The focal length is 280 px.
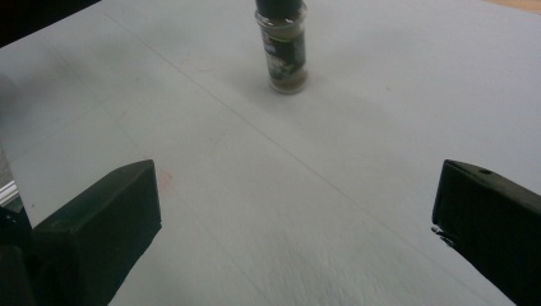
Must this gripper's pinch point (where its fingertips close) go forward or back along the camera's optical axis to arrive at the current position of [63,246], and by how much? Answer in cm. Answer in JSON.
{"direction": "back", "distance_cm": 5.9}

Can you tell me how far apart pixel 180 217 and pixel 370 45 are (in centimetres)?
26.4

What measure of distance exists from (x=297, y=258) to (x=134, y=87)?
0.874 feet

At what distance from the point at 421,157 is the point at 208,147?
182 mm

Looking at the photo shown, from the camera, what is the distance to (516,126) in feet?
0.732

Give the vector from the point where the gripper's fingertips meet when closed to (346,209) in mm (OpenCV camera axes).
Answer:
(48, 36, 94)

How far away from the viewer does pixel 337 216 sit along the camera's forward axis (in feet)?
0.671

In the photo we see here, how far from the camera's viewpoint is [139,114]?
11.65 inches

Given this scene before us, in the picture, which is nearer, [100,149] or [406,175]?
[406,175]

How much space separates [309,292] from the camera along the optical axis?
180mm

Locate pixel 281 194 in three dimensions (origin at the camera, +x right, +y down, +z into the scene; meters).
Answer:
(0.009, 0.033, 0.221)

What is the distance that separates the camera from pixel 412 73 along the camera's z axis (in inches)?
10.75

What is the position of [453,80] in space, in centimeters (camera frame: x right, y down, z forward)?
(17.3, -6.8, 26.0)

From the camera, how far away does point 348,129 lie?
24.6 centimetres

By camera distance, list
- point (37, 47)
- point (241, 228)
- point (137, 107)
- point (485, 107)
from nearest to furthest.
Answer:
point (241, 228)
point (485, 107)
point (137, 107)
point (37, 47)

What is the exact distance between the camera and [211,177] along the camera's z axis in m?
0.239

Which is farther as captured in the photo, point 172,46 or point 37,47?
point 37,47

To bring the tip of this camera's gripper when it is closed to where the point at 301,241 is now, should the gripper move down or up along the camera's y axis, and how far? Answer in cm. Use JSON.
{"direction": "down", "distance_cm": 5.7}

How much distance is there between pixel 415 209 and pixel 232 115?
17.9 cm

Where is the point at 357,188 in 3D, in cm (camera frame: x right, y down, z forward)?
(6.8, 2.7, 21.4)

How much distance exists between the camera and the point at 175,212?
0.740 feet

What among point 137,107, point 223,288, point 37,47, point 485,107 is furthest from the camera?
point 37,47

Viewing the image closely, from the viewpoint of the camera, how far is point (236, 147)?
9.98 inches

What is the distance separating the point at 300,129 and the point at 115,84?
0.769ft

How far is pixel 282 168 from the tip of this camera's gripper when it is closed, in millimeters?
122

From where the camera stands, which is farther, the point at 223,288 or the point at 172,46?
the point at 172,46

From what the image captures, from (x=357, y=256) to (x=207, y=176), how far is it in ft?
0.443
